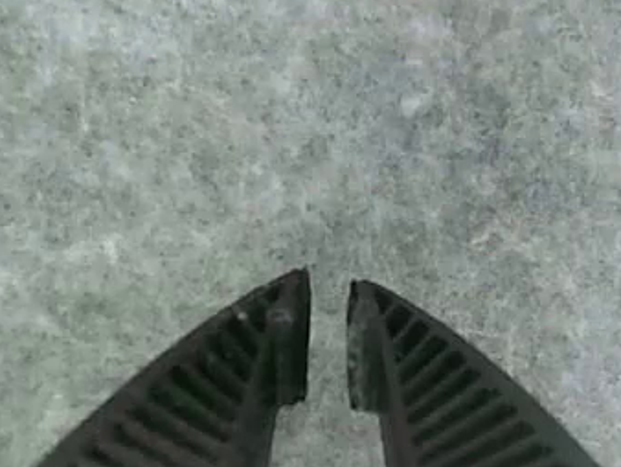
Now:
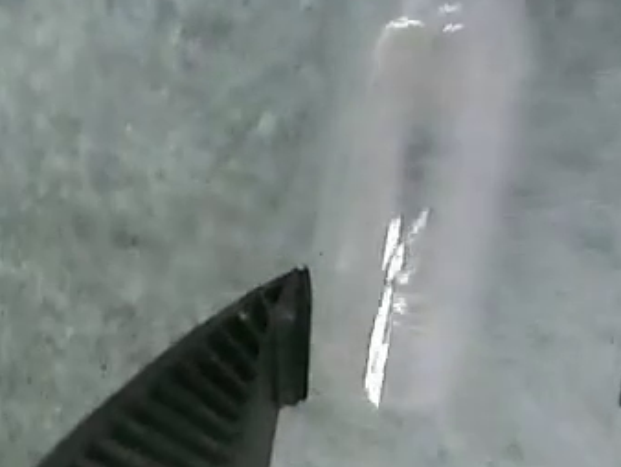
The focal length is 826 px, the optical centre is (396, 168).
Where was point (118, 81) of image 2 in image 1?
[619, 22]
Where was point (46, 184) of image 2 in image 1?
[555, 137]
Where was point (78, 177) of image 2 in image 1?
[586, 129]
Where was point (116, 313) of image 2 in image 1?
out of view
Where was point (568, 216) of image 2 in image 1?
out of view
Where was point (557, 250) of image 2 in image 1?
out of view
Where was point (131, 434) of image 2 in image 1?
on the gripper
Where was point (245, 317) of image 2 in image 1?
on the gripper
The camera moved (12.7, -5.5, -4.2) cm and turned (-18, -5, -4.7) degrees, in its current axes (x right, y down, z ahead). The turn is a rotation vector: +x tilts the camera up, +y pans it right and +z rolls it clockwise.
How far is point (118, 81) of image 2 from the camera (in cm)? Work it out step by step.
Same point in image 1: (619, 22)
Lens distortion: small
Without the rotation = (619, 22) rotated by (18, 5, 4.7) degrees = (754, -255)
Shift in x = 754 − 118 = 636 px
Pixels from centre = 754 − 396 = 358 px
Depth = (focal length × move right − pixels from centre × move ahead) ÷ shift = (826 × 12.7 − 358 × (-4.2)) ÷ 636 = (10490.2 − (-1503.6)) ÷ 636 = 11993.8 ÷ 636 = 18.9 cm
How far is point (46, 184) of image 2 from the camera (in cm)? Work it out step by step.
Same point in image 1: (555, 137)
Lens distortion: small
Without the rotation = (555, 137) rotated by (18, 5, 4.7) degrees = (658, -121)
Shift in x = 658 − 46 = 612 px
Pixels from centre = 658 − 396 = 262 px
Depth = (focal length × move right − pixels from centre × move ahead) ÷ shift = (826 × 12.7 − 262 × (-4.2)) ÷ 612 = (10490.2 − (-1100.4)) ÷ 612 = 11590.6 ÷ 612 = 18.9 cm
